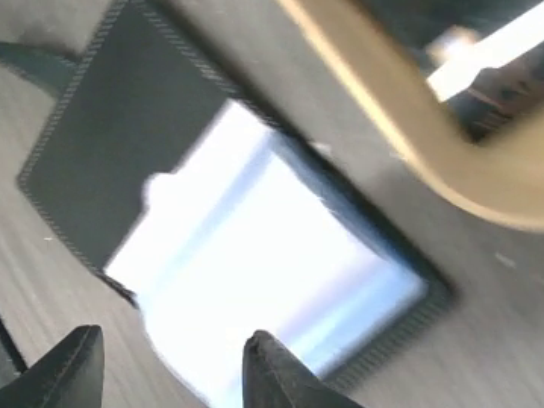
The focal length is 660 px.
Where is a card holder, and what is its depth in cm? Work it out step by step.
Pixel: (187, 197)
Opposite edges: (65, 89), (362, 375)
Apparent size = √((362 - 65)² + (375 - 89)²) = 412 px
True size ≈ 15.6 cm
Distance = focal length × true size / apparent size = 660 × 15.6 / 412 = 25.0 cm
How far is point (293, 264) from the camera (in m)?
0.229
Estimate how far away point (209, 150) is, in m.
0.232
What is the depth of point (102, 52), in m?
0.243
